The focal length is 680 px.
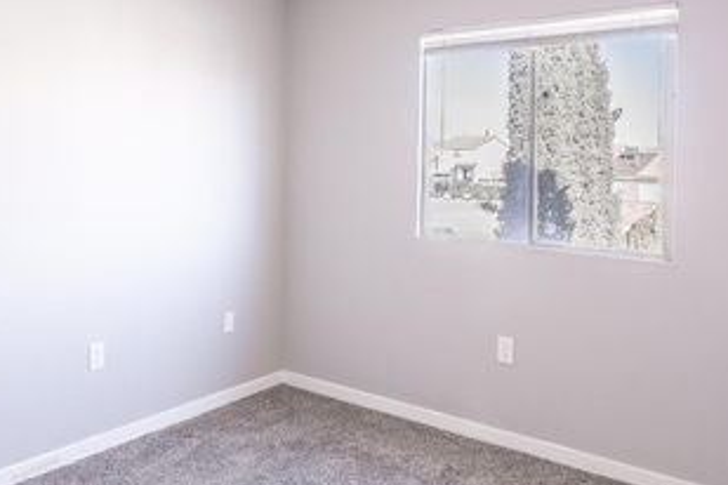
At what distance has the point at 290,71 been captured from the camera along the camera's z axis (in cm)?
378

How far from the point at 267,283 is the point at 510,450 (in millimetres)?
1476

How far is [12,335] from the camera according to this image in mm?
2581

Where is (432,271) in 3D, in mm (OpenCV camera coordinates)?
(309, 125, 3426)

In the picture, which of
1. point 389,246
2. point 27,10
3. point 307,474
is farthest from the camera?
point 389,246

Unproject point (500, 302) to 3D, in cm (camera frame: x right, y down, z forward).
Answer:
(59, 25, 326)

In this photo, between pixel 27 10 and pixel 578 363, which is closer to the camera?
pixel 27 10

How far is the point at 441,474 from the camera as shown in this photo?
2986 millimetres

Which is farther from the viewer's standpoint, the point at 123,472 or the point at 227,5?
the point at 227,5

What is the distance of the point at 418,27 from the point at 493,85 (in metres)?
0.47

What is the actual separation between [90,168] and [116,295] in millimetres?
587

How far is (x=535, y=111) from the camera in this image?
125 inches

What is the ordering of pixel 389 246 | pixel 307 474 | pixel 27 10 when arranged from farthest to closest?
1. pixel 389 246
2. pixel 307 474
3. pixel 27 10

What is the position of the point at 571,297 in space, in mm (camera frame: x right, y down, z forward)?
(853, 213, 3083)

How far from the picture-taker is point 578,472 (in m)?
3.10

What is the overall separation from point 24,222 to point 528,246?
7.07 feet

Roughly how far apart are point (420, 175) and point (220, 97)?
3.59 ft

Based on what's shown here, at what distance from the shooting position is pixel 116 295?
117 inches

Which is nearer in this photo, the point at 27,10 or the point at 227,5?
the point at 27,10

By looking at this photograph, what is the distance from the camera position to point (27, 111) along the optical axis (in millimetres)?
2509

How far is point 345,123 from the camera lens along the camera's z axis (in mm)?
3614

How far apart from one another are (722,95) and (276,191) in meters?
2.17

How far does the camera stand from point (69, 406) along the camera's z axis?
2819mm
